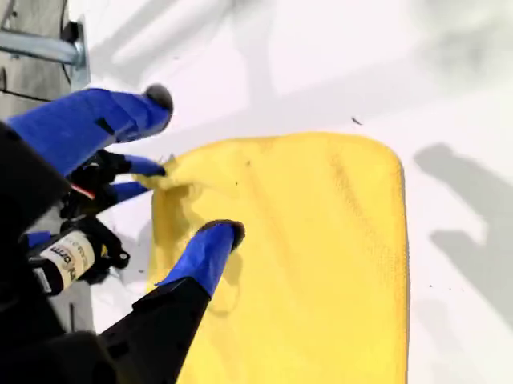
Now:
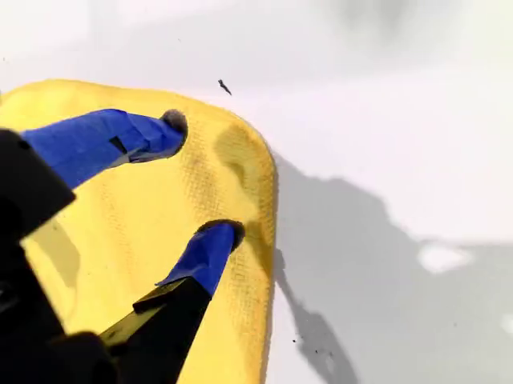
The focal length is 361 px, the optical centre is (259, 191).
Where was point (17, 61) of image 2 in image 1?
[190, 126]
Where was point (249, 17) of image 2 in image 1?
[385, 73]
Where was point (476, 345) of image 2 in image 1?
out of view
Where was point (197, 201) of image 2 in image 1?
[350, 202]
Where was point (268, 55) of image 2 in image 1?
[402, 95]
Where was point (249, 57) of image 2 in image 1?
[386, 98]
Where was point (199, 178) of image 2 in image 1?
[351, 186]
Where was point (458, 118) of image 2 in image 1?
out of view
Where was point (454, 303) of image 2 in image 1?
out of view
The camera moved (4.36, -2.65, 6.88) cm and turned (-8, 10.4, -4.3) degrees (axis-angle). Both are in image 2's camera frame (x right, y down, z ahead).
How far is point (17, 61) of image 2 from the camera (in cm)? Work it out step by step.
In image 1: (190, 126)
Lens distortion: small
Without the rotation = (190, 126) rotated by (8, -10.4, 4.3) degrees = (122, 59)
Parallax in x = 122 - 17 = 105 px
Pixels from centre = 122 - 259 = -137 px
Depth = (focal length * move right - pixels from centre * move ahead) / parallax = (361 * 4.36 - (-137) * 6.88) / 105 = (1573.96 - (-942.56)) / 105 = 2516.52 / 105 = 24.0 cm
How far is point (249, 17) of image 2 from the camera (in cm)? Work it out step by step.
In image 1: (385, 73)
Lens distortion: small
Without the rotation = (385, 73) rotated by (8, -10.4, 4.3) degrees = (330, 29)
Parallax in x = 330 - 249 = 81 px
Pixels from centre = 330 - 259 = 71 px
Depth = (focal length * move right - pixels from centre * move ahead) / parallax = (361 * 4.36 - 71 * 6.88) / 81 = (1573.96 - 488.48) / 81 = 1085.48 / 81 = 13.4 cm
